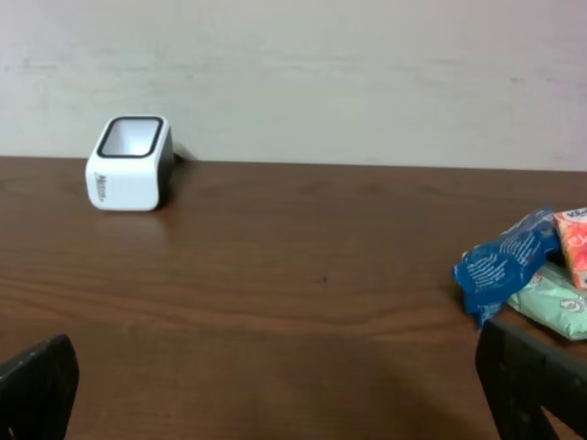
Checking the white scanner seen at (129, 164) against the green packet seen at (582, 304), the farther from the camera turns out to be the white scanner.
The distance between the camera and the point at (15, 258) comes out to 0.390 meters.
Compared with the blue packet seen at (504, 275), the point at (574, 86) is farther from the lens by 0.226 meters.
